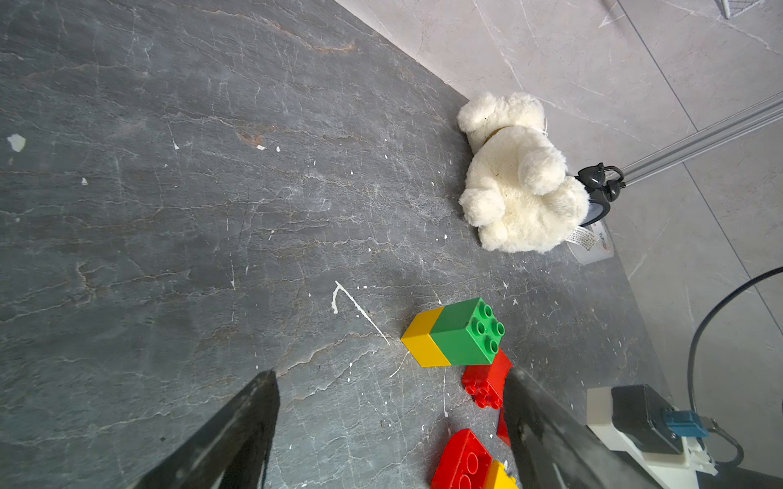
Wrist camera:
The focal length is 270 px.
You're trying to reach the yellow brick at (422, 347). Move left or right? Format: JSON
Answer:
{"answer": "right"}
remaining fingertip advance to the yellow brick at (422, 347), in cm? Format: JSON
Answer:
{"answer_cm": 10.5}
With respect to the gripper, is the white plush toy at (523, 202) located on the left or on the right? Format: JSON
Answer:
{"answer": "right"}
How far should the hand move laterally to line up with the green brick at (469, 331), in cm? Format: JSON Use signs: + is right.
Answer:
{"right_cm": 5.5}
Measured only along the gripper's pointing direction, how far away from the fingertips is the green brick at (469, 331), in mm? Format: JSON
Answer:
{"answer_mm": 80}
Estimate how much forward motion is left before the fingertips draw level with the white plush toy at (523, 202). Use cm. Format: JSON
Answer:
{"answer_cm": 25.9}
